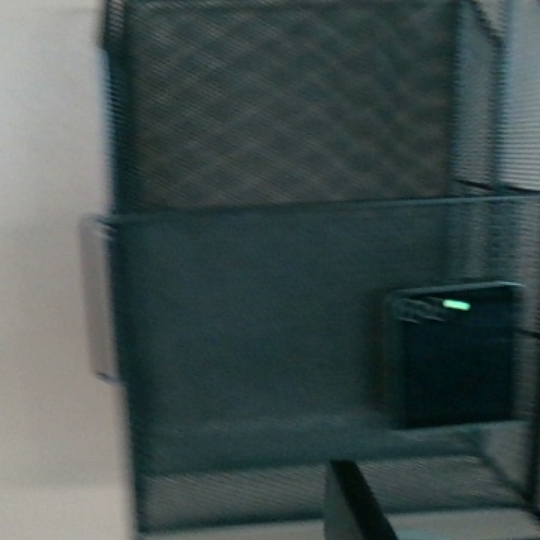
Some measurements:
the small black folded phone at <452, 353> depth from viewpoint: 314 millimetres
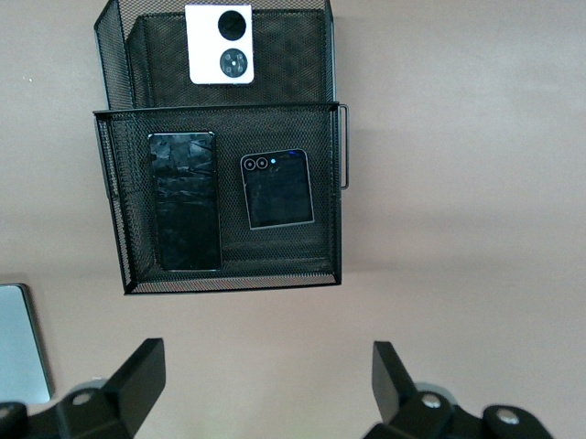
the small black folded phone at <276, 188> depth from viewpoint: 386 millimetres
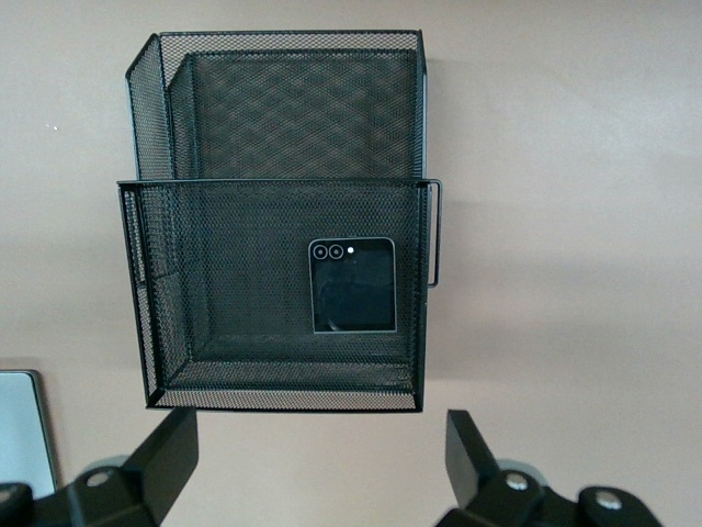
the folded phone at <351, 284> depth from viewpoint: 359 millimetres
